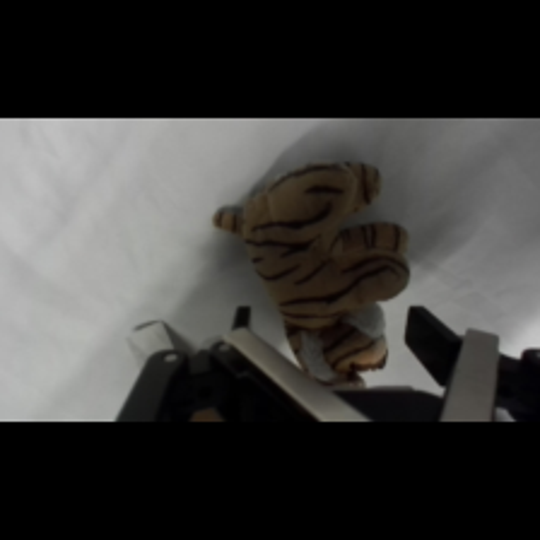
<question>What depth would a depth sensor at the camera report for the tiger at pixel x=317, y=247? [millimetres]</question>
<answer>143 mm.</answer>
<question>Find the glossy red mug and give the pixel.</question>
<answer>Not visible.</answer>
